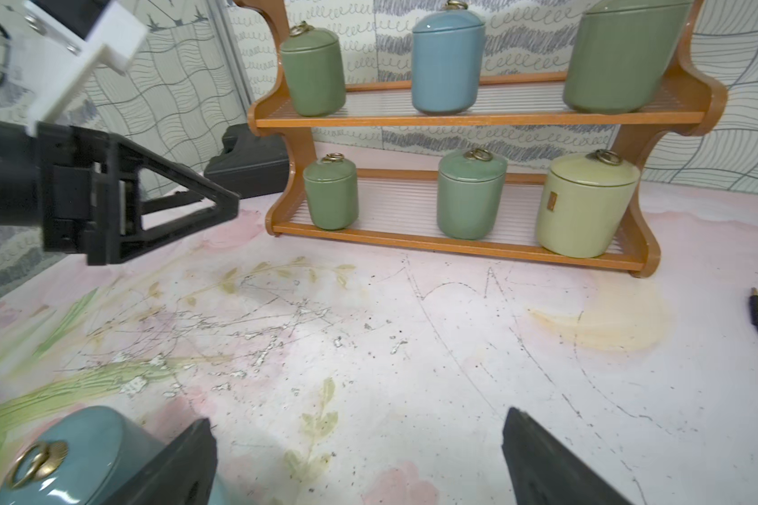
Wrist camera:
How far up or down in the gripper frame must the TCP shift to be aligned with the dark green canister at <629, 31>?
up: 5 inches

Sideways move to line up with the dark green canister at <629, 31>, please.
right: 9 inches

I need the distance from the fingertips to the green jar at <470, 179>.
12 inches

